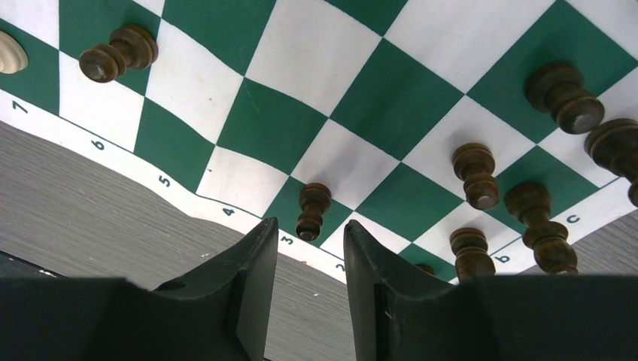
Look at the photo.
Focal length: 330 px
1. Left/right offset of the dark brown pawn at (557,94) with respect to the end effector?
right: 78mm
2. Suppose you drive the end effector forward by 14mm. Would you still come up short of the board at (296,93)? Answer yes or no.
yes
3. Which way is the board at (296,93) from the fingertips, left or right, and how far?
left: 4mm
